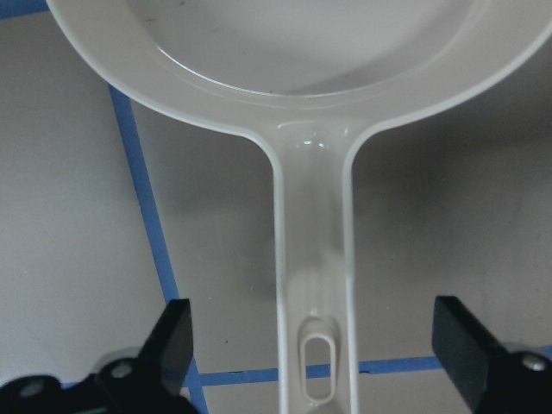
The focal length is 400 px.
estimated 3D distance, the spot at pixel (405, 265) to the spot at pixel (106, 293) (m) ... 0.18
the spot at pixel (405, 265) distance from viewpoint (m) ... 0.23
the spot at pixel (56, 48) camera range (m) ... 0.21
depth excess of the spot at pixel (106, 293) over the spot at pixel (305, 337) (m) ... 0.09
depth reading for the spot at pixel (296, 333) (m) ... 0.16
